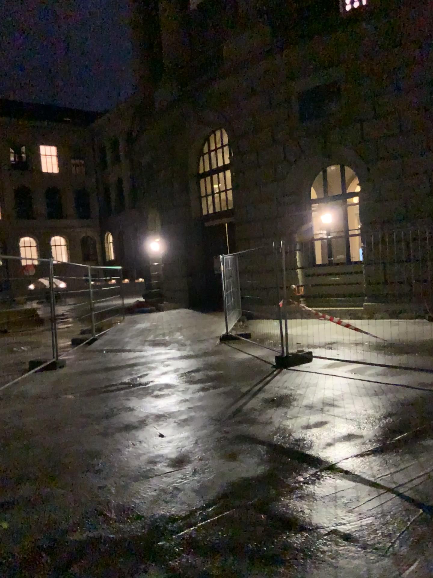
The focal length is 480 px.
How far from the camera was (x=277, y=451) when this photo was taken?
399 centimetres

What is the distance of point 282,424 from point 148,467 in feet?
4.78

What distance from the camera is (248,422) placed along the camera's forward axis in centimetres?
478

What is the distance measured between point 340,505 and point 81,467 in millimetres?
2049

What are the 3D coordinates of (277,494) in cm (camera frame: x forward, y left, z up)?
(322, -41, -142)

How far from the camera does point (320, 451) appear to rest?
3934mm

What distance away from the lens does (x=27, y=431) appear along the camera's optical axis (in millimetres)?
4891

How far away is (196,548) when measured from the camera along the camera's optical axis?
8.75 feet

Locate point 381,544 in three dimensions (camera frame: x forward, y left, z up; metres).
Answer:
(2.60, -0.89, -1.41)

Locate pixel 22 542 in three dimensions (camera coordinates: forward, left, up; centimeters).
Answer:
(281, 112, -151)

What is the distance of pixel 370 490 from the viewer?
3227 mm

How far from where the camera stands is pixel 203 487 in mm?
3385

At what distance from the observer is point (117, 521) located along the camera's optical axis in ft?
9.78

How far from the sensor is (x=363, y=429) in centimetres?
439
